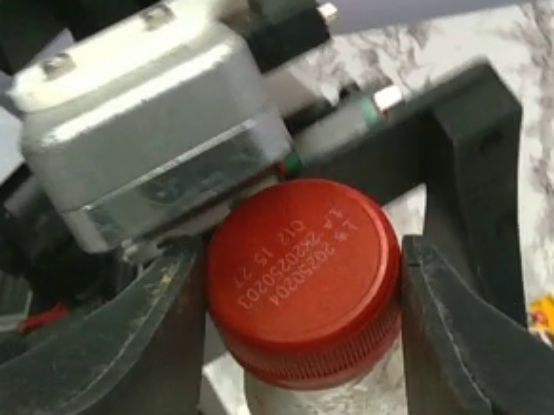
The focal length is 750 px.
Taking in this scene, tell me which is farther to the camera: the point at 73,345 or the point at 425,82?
the point at 425,82

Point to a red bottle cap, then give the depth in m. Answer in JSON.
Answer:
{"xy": [303, 276], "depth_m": 0.136}

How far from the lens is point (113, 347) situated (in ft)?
0.310

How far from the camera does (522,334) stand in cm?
9.2

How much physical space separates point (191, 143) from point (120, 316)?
35 mm

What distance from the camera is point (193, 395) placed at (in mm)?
126

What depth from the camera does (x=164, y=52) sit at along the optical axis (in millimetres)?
125

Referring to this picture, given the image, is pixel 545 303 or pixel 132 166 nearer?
pixel 132 166

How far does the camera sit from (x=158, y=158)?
5.02 inches

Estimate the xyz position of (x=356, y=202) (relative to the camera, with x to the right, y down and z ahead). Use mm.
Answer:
(16, -1, 144)

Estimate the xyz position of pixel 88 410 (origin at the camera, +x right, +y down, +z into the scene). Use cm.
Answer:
(-1.8, 2.0, 7.6)

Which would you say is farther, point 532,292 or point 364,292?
point 532,292

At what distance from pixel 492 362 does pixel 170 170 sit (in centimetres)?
6.6

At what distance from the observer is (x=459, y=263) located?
0.724ft

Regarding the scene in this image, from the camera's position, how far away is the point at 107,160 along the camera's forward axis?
4.95 inches

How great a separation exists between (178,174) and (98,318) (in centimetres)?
3.3

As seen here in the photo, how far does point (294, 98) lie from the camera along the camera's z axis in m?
0.180

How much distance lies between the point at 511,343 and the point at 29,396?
5.4 cm
